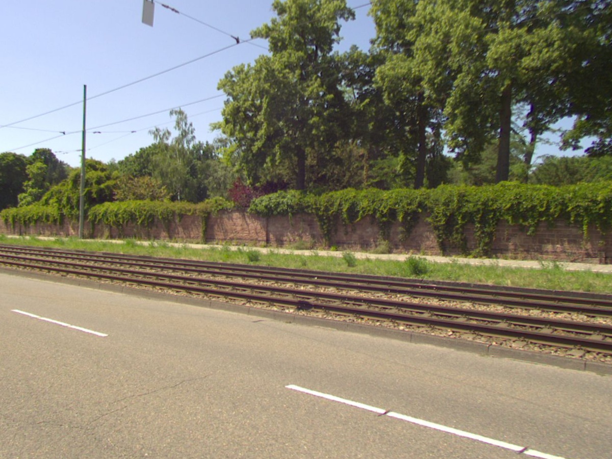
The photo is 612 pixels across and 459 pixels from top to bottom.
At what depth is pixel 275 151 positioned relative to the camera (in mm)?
27333

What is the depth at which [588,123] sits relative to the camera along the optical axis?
28921 mm

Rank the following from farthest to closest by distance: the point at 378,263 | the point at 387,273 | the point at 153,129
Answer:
the point at 153,129, the point at 378,263, the point at 387,273

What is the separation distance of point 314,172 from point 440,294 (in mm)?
25751

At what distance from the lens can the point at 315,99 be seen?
28.1 metres

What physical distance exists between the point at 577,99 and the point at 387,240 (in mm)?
9725

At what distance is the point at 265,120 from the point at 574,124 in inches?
653

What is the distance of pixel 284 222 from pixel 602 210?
1378cm

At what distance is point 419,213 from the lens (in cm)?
2248

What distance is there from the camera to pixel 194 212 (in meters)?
30.7

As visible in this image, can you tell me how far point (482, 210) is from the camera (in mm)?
20821

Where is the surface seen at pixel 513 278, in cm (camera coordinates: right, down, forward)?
(486, 112, 1281)

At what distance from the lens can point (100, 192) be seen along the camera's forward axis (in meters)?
38.1

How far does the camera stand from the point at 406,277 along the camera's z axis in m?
13.4

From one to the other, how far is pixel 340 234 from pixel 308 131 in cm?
560

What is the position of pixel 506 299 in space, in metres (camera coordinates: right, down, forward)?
(3.82, 1.31, 10.45)

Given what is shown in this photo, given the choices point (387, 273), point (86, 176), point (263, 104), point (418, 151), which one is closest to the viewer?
point (387, 273)

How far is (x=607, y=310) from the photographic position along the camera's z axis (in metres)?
9.40

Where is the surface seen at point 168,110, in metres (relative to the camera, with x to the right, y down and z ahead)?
(-15.37, -12.85, 54.99)

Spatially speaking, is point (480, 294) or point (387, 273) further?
point (387, 273)

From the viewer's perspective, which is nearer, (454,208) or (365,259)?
(365,259)

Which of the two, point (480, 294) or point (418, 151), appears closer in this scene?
point (480, 294)

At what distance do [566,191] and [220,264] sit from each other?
12.5 m
